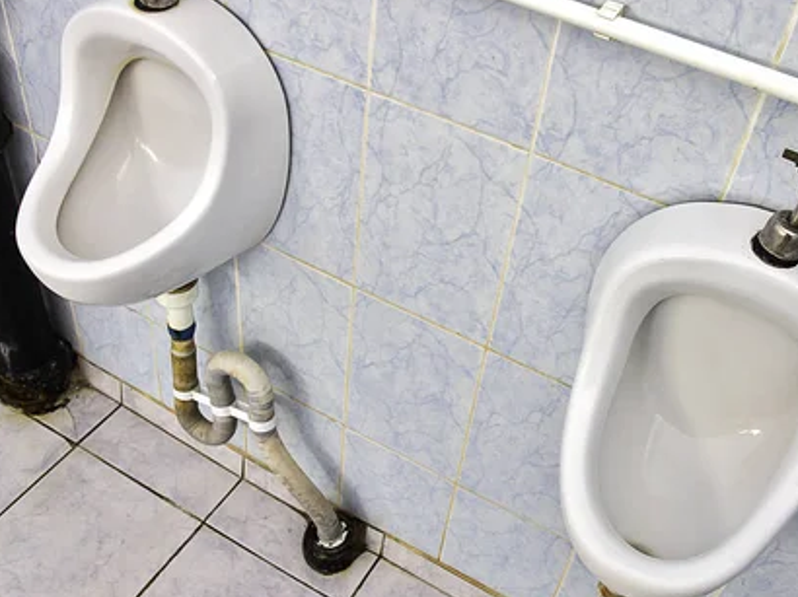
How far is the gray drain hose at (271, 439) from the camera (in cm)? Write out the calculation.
Edges: (210, 360), (344, 532)
Real size ≈ 39.4 cm
Size in pixels = √((344 − 210)² + (532 − 360)²) = 218 px
Focal length ≈ 870 px
Depth = focal length × real size / size in pixels = 870 × 39.4 / 218 = 157.2 cm
